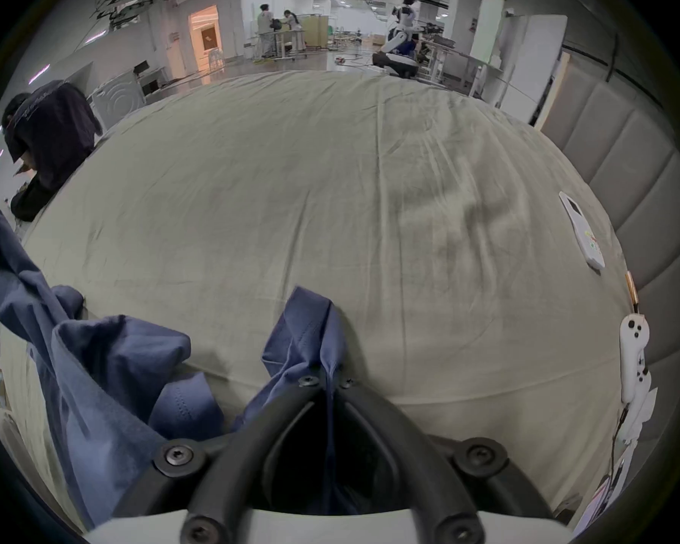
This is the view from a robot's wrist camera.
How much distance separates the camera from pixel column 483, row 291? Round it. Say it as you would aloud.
fourteen centimetres

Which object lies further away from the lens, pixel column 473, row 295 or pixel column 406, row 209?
pixel column 406, row 209

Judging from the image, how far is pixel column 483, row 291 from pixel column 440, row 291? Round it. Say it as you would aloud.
four centimetres

